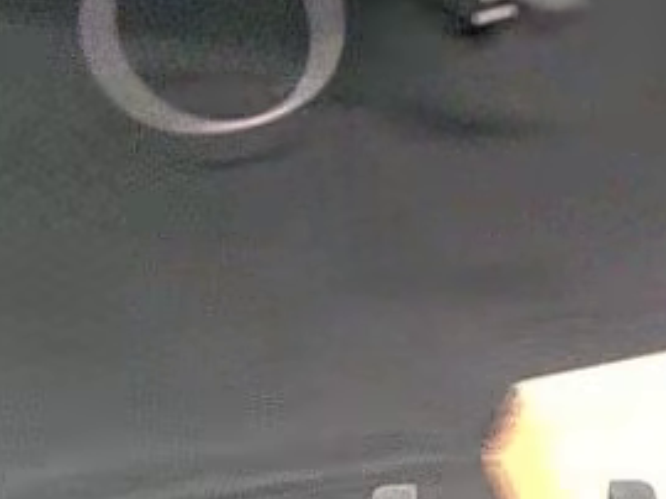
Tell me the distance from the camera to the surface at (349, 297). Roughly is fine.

I'd say 341 millimetres.

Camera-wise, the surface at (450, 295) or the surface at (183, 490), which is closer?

That would be the surface at (183, 490).

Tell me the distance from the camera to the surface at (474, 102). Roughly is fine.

425 millimetres, roughly.

